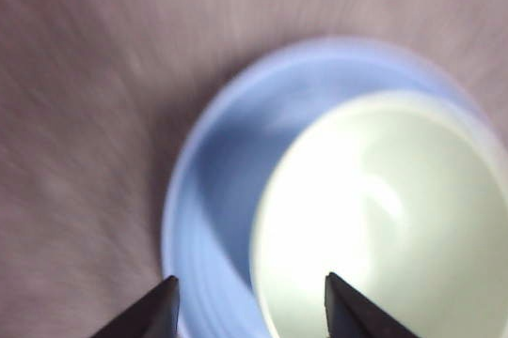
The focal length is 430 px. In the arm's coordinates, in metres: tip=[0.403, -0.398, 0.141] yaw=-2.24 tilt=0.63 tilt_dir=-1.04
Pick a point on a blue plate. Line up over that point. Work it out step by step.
Blue plate: at (251, 122)
Where the gripper would land: (207, 285)
Gap right in the picture ≈ 0.020 m
Gap up in the picture ≈ 0.083 m
Picture right, in the arm's axes = (cos(yaw), sin(yaw)) = (cos(-2.24), sin(-2.24)) = (-0.620, -0.784)
Picture up, in the arm's axes = (-sin(yaw), cos(yaw)) = (0.784, -0.620)
Move = gap right × picture right + gap up × picture up = 0.020 × (-0.620, -0.784) + 0.083 × (0.784, -0.620) = (0.053, -0.067) m
Target = tip + move = (0.403, -0.398) + (0.053, -0.067) = (0.456, -0.465) m
Length of the move = √(0.053² + (-0.067)²) = 0.085 m
Lined up to begin with (within 0.02 m)? 0.085 ≥ 0.02, so no
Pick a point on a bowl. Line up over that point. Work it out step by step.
Bowl: at (398, 195)
Where the gripper would land: (207, 285)
Gap right in the picture ≈ 0.110 m
Gap up in the picture ≈ 0.050 m
Picture right, in the arm's axes = (cos(yaw), sin(yaw)) = (cos(-2.24), sin(-2.24)) = (-0.620, -0.784)
Picture up, in the arm's axes = (-sin(yaw), cos(yaw)) = (0.784, -0.620)
Move = gap right × picture right + gap up × picture up = 0.110 × (-0.620, -0.784) + 0.050 × (0.784, -0.620) = (-0.029, -0.117) m
Target = tip + move = (0.403, -0.398) + (-0.029, -0.117) = (0.374, -0.515) m
Length of the move = √((-0.029)² + (-0.117)²) = 0.121 m
Lined up to begin with (within 0.02 m)? 0.121 ≥ 0.02, so no
